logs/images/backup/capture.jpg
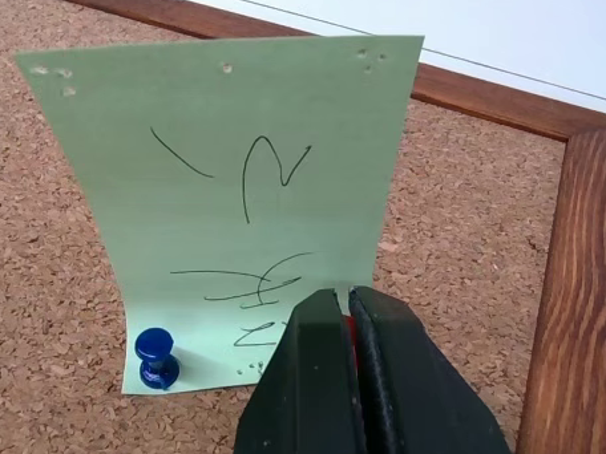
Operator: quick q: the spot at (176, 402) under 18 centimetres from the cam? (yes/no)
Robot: yes
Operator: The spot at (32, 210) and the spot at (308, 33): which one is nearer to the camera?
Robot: the spot at (32, 210)
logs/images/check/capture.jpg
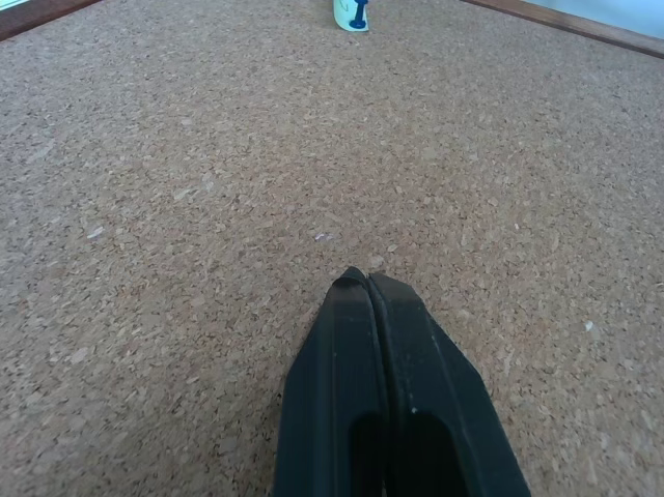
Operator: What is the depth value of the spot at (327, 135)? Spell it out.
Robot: fifteen centimetres
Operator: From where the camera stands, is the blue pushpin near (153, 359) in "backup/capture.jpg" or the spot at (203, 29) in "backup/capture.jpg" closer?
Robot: the blue pushpin near (153, 359) in "backup/capture.jpg"
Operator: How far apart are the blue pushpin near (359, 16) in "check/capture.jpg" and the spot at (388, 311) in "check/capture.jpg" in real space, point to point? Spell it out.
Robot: seventeen centimetres
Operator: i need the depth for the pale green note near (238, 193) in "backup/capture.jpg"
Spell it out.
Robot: nine centimetres
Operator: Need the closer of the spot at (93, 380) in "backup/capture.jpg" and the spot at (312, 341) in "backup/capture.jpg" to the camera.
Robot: the spot at (312, 341) in "backup/capture.jpg"
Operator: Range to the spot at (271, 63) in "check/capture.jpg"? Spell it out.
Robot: seventeen centimetres
